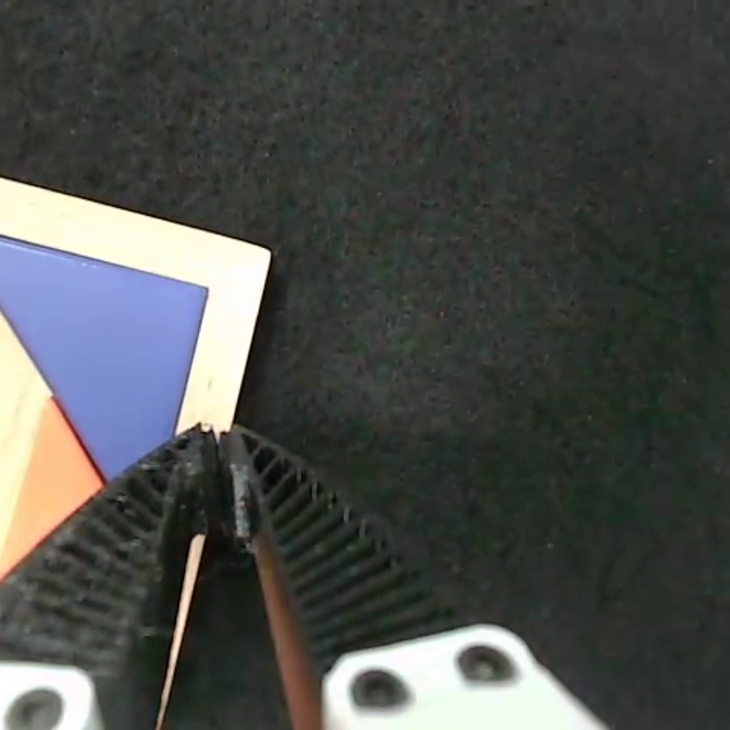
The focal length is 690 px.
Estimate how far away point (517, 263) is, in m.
0.147
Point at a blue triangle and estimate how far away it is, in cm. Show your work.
Location: (110, 335)
Opposite edges: (28, 355), (158, 275)
Apparent size = √((158 - 28)² + (355 - 275)²) = 153 px
Physical size ≈ 2.9 cm
Distance = focal length · physical size / apparent size = 690 · 2.9 / 153 = 13.1 cm
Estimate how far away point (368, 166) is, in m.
0.145
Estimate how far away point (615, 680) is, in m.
0.145
